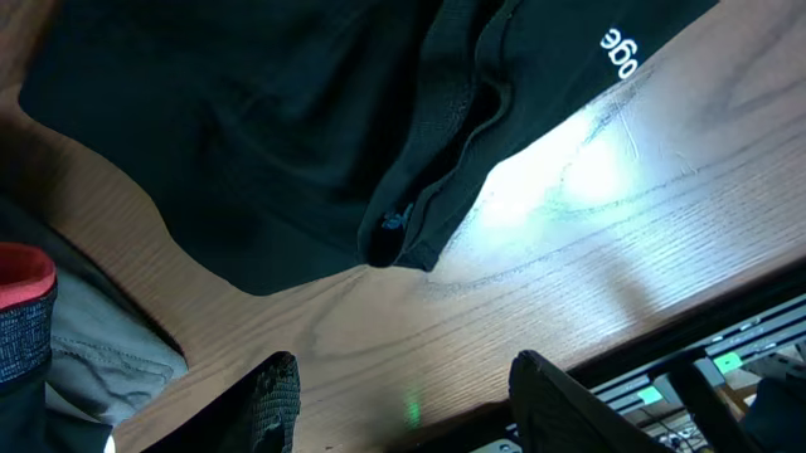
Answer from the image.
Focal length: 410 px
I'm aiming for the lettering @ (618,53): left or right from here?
right

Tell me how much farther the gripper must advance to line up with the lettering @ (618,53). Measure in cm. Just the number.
12.3

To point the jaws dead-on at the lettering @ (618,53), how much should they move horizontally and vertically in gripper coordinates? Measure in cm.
right: 9.4; up: 6.2

